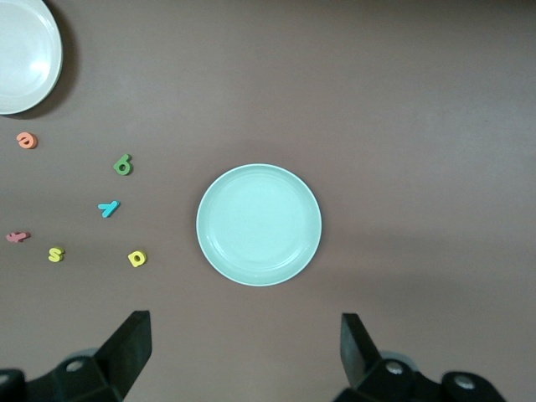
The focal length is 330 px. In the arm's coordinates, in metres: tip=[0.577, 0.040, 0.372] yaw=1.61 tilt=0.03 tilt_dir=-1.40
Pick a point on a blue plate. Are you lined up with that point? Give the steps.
Blue plate: at (260, 219)
Going straight down, the gripper lands at: (267, 211)
Error right in the image ≈ -0.012 m
Error up in the image ≈ -0.013 m
Image right, in the arm's axes = (cos(yaw), sin(yaw)) = (cos(1.61), sin(1.61)) = (-0.039, 0.999)
Image up, in the arm's axes = (-sin(yaw), cos(yaw)) = (-0.999, -0.039)
Move = error right * image right + error up * image up = -0.012 * (-0.039, 0.999) + (-0.013) * (-0.999, -0.039) = (0.013, -0.011) m
New position = tip + move = (0.577, 0.040) + (0.013, -0.011) = (0.590, 0.029) m
Length of the move = sqrt(0.013^2 + (-0.011)^2) = 0.017 m
Lined up (within 0.02 m)? 0.017 < 0.02, so yes
